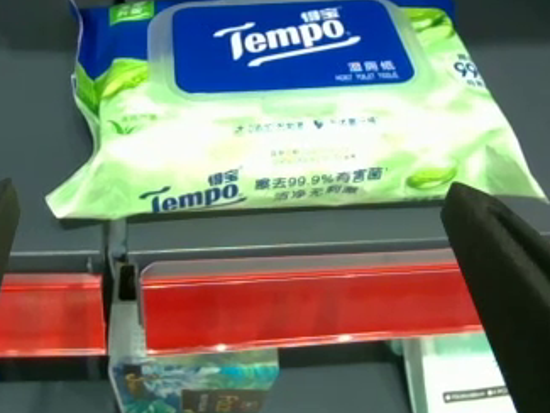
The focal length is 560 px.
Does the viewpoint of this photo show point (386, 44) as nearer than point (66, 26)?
Yes

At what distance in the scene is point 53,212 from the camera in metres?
0.209

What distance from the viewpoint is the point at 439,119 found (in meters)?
0.230

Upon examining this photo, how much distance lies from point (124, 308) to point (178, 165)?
7.8cm

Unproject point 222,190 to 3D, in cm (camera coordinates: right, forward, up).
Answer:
(-2.2, 22.6, 0.6)

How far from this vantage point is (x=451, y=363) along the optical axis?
0.602 meters

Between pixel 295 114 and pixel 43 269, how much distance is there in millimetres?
122

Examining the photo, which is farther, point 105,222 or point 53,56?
point 53,56

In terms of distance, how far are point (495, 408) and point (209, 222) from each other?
485mm

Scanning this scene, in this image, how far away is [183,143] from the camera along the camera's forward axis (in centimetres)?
21.4

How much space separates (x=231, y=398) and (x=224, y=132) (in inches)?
13.68

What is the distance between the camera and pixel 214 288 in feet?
0.751

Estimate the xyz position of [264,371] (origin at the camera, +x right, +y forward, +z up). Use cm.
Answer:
(-0.9, 44.3, -13.2)

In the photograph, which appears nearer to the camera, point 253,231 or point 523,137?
point 253,231

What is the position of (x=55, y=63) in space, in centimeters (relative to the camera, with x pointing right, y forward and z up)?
(-11.7, 28.2, 7.7)

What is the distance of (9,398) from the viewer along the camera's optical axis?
56.0 centimetres

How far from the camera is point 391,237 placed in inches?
9.79

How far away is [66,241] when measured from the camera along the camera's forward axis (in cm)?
22.5

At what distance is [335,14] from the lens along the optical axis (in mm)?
252

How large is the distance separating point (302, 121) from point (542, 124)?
0.151 meters

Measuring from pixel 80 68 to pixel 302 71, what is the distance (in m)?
0.101
